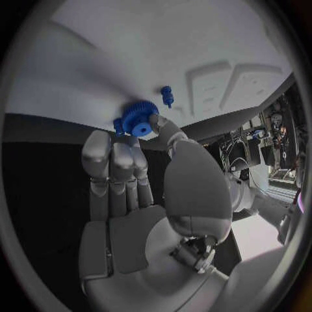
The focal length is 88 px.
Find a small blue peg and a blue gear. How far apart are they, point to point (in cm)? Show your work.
Small blue peg: pixel (167, 95), depth ≈ 9.5 cm
Blue gear: pixel (137, 117), depth ≈ 12.2 cm
Difference across the image ≈ 4.2 cm
Depth difference = 12.2 − 9.5 = 2.7 cm
Total distance = √(difference across the image² + depth difference²) = √(4.2² + 2.7²) = 5.0 cm
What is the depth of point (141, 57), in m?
0.057
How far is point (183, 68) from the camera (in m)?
0.071
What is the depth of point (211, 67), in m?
0.063
